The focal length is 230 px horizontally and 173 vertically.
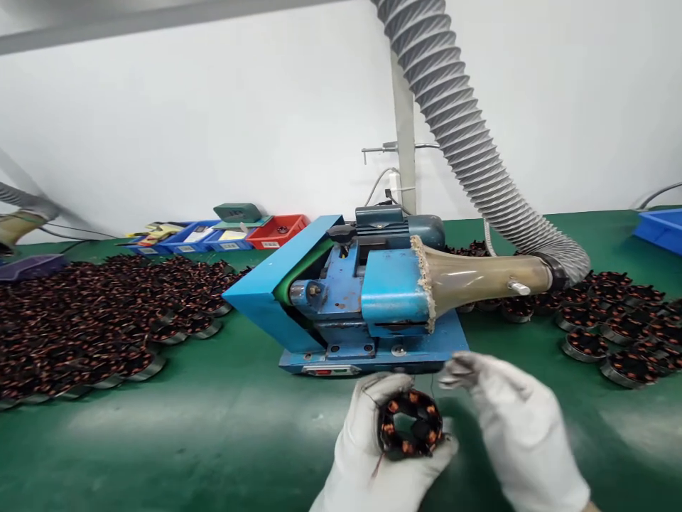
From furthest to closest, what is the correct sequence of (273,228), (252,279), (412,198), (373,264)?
(273,228) → (412,198) → (373,264) → (252,279)

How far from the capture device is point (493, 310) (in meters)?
0.37

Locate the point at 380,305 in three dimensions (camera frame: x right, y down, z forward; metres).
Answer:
(0.043, 0.071, 0.240)

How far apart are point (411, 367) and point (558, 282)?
25.1cm

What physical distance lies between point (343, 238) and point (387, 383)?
0.24 m

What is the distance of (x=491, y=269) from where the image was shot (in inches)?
10.05

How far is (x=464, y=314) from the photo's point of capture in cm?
39.6

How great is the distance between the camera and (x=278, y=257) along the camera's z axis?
1.040ft

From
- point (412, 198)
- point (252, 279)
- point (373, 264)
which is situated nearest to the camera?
point (252, 279)

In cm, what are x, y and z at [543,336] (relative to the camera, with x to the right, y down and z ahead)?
(34.5, 18.3, 32.7)

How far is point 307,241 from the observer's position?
0.36m

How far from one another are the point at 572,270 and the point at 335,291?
30.6 cm

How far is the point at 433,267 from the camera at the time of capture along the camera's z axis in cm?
25.5

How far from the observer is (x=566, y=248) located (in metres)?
0.26

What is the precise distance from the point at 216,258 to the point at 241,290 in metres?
0.54

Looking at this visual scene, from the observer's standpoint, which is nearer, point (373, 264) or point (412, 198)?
point (373, 264)

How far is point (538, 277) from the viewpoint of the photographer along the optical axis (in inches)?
9.68

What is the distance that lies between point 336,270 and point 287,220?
2.011ft

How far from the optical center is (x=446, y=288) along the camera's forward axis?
256 millimetres

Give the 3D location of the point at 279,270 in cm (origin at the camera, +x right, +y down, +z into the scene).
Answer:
(-6.8, 2.1, 27.6)

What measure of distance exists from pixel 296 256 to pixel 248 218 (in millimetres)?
627
